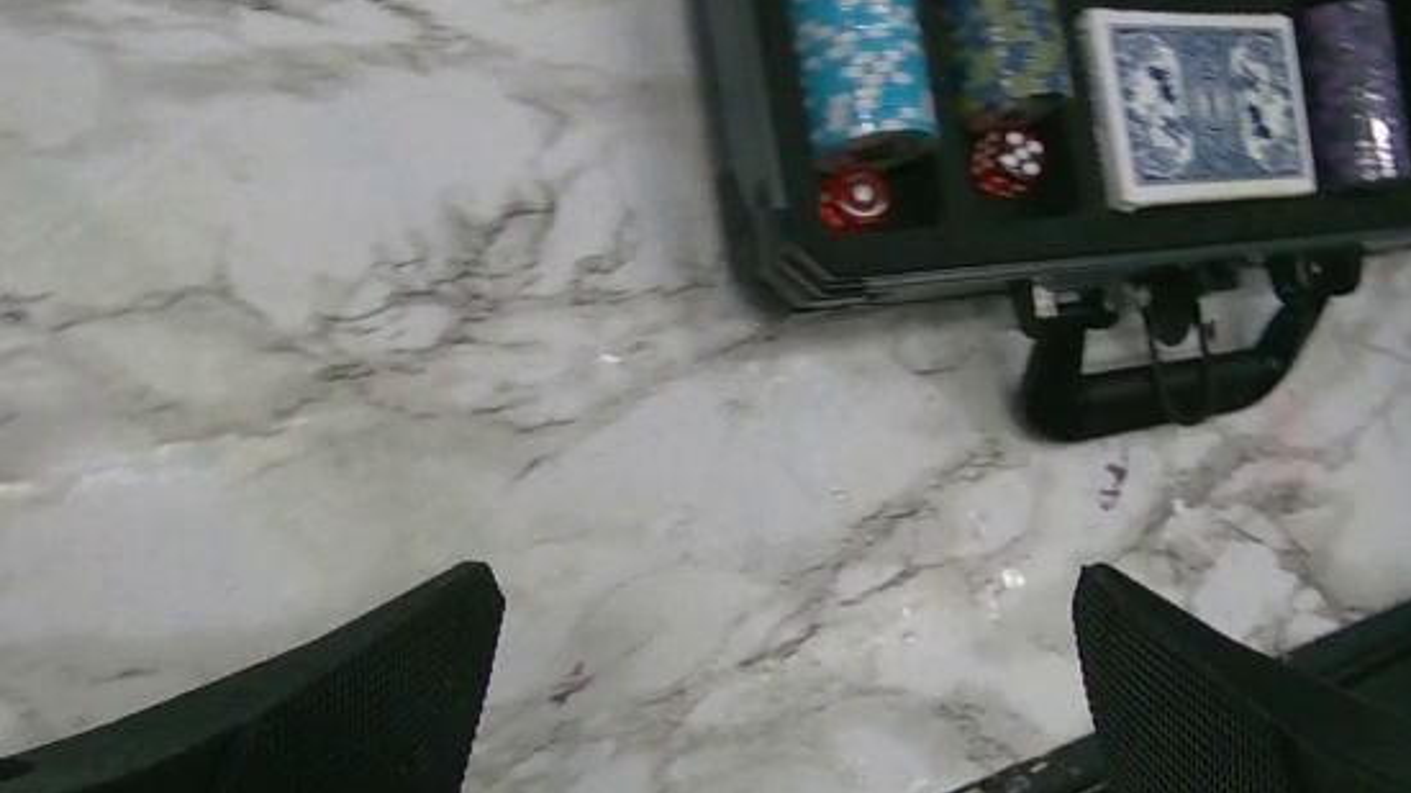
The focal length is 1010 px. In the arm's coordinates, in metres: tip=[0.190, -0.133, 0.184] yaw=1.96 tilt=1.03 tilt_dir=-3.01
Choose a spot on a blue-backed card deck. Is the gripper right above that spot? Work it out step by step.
Blue-backed card deck: pixel (1199, 98)
Going straight down, the gripper lands at: (586, 573)
Error right in the picture ≈ 0.193 m
Error up in the picture ≈ 0.162 m
Picture right, in the arm's axes = (cos(yaw), sin(yaw)) = (cos(1.96), sin(1.96)) = (-0.379, 0.925)
Picture up, in the arm's axes = (-sin(yaw), cos(yaw)) = (-0.925, -0.379)
Move = error right * picture right + error up * picture up = 0.193 * (-0.379, 0.925) + 0.162 * (-0.925, -0.379) = (-0.223, 0.117) m
Goal = tip + move = (0.190, -0.133) + (-0.223, 0.117) = (-0.033, -0.016) m
Distance to move = sqrt((-0.223)^2 + 0.117^2) = 0.252 m
Lined up (within 0.02 m)? 0.252 >= 0.02, so no
